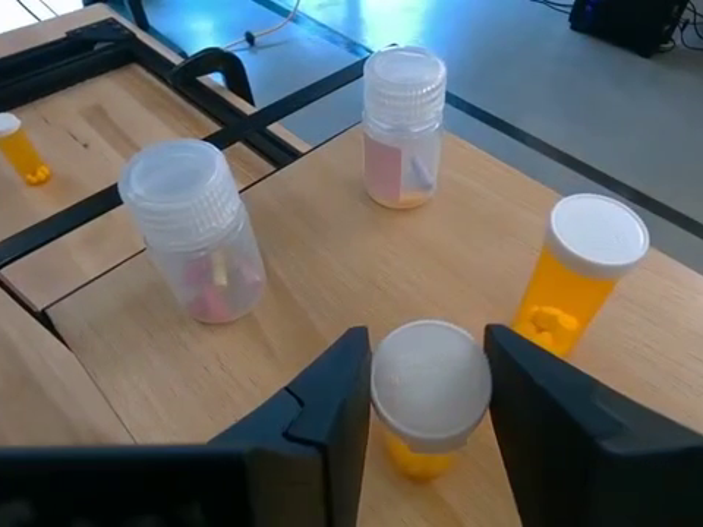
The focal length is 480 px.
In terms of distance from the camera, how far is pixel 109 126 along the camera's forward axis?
506 millimetres

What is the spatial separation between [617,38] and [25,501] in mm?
2814

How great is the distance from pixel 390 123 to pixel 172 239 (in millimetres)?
90

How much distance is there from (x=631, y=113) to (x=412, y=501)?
2221 mm

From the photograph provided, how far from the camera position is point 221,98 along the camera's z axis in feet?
1.682

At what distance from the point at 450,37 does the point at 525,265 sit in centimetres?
245.7

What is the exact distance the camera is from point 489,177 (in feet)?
0.730

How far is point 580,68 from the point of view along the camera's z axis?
6.964 ft

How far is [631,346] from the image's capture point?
0.165m

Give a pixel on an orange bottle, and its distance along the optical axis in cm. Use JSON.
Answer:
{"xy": [421, 395], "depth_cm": 9.2}

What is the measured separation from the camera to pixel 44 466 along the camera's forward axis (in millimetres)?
37

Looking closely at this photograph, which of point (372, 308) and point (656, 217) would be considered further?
point (656, 217)

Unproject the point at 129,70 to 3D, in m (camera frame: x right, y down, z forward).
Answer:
(-0.258, -0.225, 0.572)

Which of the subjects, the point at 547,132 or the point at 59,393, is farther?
the point at 547,132

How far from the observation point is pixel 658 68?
2099mm

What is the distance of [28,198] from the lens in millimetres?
442

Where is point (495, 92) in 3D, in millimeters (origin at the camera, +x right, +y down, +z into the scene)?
(632, -745, 2024)

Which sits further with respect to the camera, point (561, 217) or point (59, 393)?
point (59, 393)
